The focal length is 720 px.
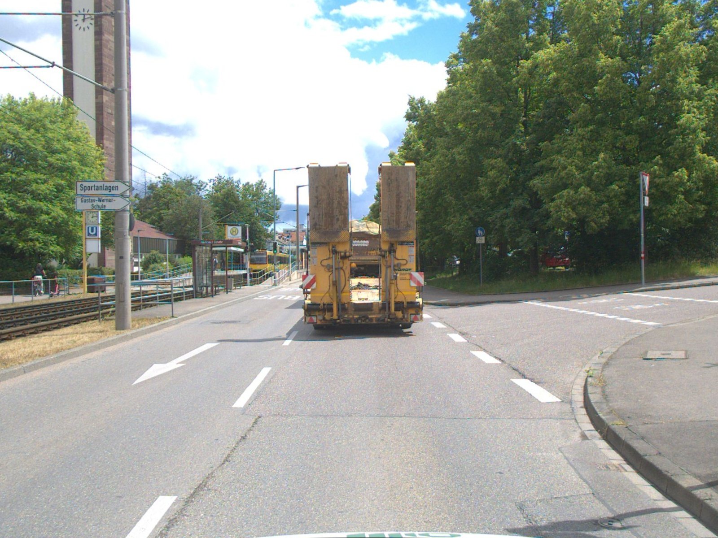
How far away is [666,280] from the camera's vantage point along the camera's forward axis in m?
25.4

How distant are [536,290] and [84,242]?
2551cm

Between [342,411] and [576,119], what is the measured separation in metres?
23.1

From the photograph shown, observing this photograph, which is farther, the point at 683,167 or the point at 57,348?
the point at 683,167

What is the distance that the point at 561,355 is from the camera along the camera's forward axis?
1138 centimetres

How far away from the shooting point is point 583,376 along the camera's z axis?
31.6ft

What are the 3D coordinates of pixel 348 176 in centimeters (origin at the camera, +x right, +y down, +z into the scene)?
(-22, -179, 1469)

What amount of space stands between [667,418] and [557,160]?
22542 mm

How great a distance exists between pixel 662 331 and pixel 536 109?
84.0ft

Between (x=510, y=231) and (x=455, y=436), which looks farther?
(x=510, y=231)

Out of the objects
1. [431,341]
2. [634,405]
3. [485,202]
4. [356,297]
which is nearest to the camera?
[634,405]

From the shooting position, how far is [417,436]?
6630mm

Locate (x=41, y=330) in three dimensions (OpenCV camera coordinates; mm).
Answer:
(-8021, 1479, 18373)

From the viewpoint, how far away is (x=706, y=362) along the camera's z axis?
9313 mm

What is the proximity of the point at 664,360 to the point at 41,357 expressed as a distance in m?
9.37

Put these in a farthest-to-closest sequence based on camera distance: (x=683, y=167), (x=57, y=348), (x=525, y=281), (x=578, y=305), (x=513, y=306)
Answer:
(x=525, y=281)
(x=683, y=167)
(x=513, y=306)
(x=578, y=305)
(x=57, y=348)

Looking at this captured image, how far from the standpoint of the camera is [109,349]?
43.3ft

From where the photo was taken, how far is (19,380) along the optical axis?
9.55 meters

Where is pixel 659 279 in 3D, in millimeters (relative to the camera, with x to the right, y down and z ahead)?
(11158, 350, 26810)

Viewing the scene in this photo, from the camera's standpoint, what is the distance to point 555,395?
8383 mm

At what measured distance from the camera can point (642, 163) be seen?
86.5ft

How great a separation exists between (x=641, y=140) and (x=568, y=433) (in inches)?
947

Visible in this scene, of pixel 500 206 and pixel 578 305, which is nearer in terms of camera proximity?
pixel 578 305
